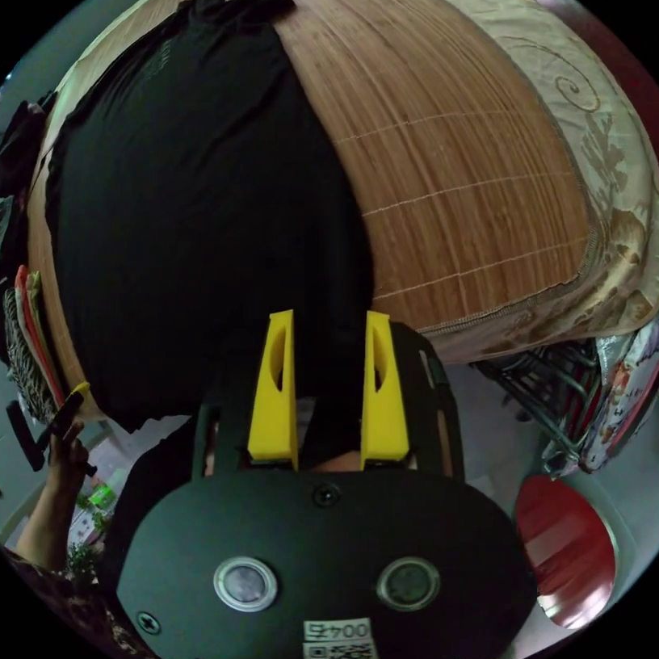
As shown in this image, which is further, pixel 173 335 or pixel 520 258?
pixel 173 335

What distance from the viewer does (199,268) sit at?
0.23 m

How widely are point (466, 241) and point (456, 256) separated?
0.065 ft

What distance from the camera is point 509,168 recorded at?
158mm

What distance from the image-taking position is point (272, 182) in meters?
0.20

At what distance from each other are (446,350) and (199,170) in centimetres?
37.7

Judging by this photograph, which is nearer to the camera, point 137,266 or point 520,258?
point 520,258

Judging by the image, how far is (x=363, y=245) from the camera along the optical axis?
8.51 inches

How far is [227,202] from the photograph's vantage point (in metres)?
0.21

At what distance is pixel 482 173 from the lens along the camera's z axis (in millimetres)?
169

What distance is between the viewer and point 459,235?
0.637 ft

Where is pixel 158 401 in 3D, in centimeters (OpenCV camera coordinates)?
(-28.0, 11.9, 29.6)

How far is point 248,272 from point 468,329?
0.812 feet

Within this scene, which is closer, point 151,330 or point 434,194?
point 434,194

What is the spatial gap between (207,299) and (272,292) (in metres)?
0.09

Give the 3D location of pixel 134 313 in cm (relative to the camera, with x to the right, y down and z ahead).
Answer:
(-28.7, -2.1, 25.7)

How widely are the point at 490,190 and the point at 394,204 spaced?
0.11 metres

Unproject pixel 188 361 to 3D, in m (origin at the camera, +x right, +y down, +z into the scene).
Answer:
(-0.188, 0.043, 0.265)

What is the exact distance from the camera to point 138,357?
0.894ft

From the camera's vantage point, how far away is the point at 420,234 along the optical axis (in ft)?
0.67

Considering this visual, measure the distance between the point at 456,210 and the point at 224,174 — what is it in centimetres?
25.3
